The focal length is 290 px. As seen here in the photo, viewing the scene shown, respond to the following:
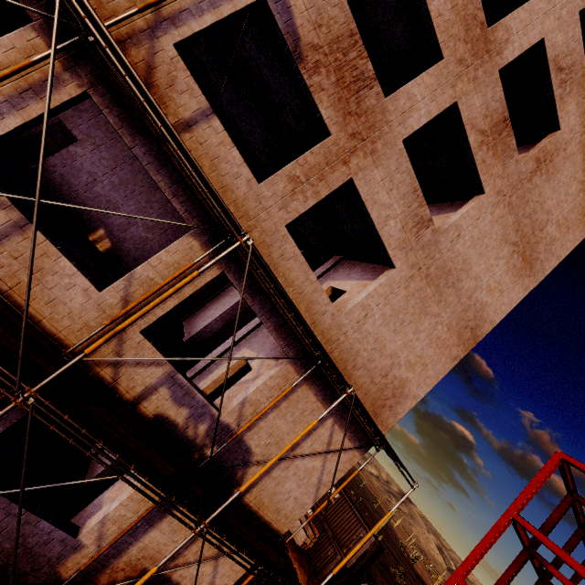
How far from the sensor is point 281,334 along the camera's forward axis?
7.52 m

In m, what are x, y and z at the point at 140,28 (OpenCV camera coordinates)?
(-2.76, -4.78, 5.30)

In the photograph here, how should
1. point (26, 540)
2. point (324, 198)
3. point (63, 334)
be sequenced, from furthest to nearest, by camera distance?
point (324, 198) > point (26, 540) > point (63, 334)

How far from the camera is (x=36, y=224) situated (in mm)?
3867

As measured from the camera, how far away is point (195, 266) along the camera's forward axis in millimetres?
6414

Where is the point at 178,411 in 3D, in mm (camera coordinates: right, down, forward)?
(-2681, 2810, 6891)

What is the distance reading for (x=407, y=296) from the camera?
29.0 ft

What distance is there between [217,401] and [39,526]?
4.37m

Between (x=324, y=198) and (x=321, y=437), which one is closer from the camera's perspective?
(x=321, y=437)

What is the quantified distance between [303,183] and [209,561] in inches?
407

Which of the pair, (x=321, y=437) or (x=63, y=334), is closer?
(x=63, y=334)

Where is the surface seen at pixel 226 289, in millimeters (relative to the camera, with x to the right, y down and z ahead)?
(-4227, -204, 18656)

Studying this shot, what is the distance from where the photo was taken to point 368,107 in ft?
23.7

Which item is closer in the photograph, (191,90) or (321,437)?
(191,90)

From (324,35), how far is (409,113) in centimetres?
281

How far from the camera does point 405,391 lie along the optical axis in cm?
958

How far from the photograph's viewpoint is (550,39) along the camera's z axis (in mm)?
9055

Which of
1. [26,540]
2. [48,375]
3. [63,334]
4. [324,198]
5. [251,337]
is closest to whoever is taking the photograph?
[48,375]

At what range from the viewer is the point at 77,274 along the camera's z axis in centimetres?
564

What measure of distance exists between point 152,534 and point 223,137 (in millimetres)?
9500

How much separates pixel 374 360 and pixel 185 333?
35.9 feet

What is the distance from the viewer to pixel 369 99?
7.20 meters

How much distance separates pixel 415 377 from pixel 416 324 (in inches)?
72.8
